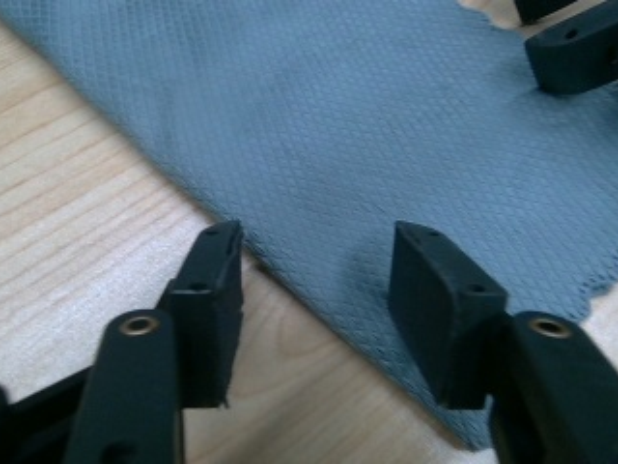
Measured point to point, the surface at (489, 126) and the surface at (238, 374) are 10.7 centimeters apart.
Seen from the camera, the surface at (238, 374) lies at a depth of 10.2 centimeters.
In camera coordinates, the surface at (593, 211) has a depth of 12.7 centimeters.
Between the surface at (425, 153) and the surface at (551, 366), the greater distance from the camera belongs to the surface at (425, 153).
The actual distance between the surface at (593, 211) and the surface at (425, 153) is close to 5.0 centimeters.
The estimated depth of the surface at (47, 26) from the camera is 13.4 centimeters.
